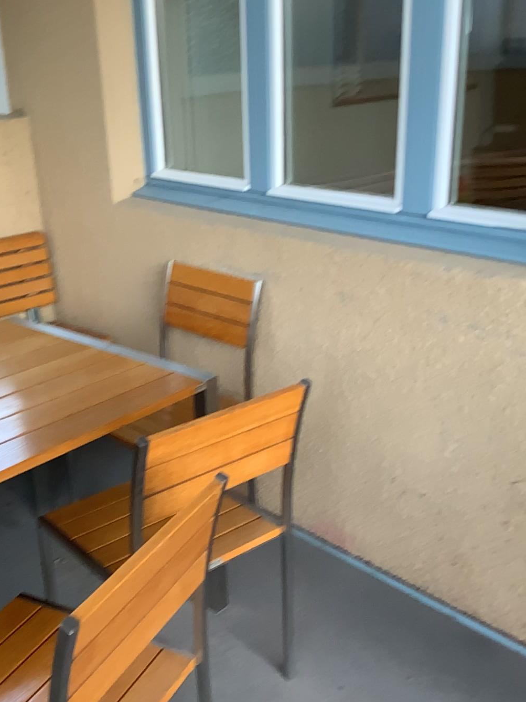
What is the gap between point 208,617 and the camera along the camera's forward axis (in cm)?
241

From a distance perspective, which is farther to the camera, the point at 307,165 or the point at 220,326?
the point at 307,165

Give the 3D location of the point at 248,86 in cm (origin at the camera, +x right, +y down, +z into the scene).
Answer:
(-5, -86, 274)

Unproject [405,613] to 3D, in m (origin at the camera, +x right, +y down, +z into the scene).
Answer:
(0.41, 0.76, 2.40)

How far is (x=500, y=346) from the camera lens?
81.5 inches

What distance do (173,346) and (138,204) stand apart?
536 mm

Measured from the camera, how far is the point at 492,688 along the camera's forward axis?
2.12 metres

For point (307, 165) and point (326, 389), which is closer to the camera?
point (326, 389)

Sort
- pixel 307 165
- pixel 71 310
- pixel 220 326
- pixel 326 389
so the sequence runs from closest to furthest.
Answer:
pixel 326 389 < pixel 220 326 < pixel 71 310 < pixel 307 165

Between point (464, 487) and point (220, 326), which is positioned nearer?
point (464, 487)

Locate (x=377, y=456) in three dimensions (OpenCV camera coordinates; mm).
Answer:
(339, 310, 2464)

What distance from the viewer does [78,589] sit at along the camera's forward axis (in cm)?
216

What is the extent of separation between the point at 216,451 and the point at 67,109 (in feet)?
6.48

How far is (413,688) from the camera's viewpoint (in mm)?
2121

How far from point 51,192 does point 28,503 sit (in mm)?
1291

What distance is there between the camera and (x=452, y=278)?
213 cm

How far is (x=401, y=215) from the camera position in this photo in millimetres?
2371

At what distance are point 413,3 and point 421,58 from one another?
135mm

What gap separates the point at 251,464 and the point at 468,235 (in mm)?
867

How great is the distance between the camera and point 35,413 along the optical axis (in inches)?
78.0

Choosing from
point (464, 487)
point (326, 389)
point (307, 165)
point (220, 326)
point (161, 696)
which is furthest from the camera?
point (307, 165)

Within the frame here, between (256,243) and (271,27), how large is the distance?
0.67 meters

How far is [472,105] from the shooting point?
494 cm
